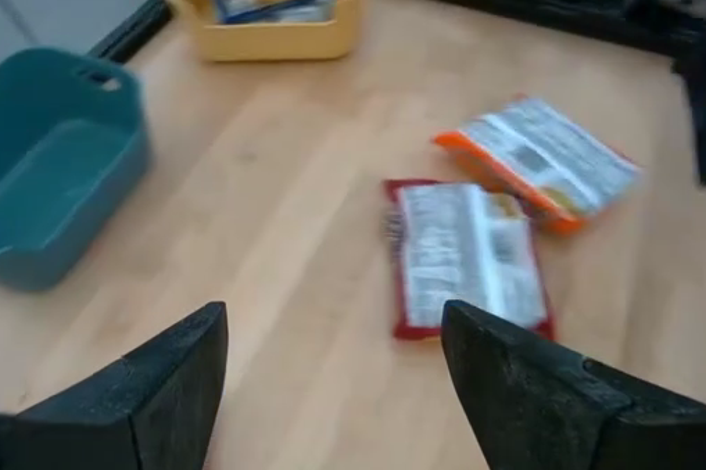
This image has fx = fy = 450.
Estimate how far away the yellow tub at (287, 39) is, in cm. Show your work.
Real size ~ 17.7 cm
Opposite edges: (187, 28), (359, 28)
Apparent size = 359 - 187 = 172 px
Depth = focal length * real size / apparent size = 450 * 17.7 / 172 = 46.3 cm
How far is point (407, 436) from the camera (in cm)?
29.6
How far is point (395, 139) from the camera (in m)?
0.430
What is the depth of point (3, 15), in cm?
198.5
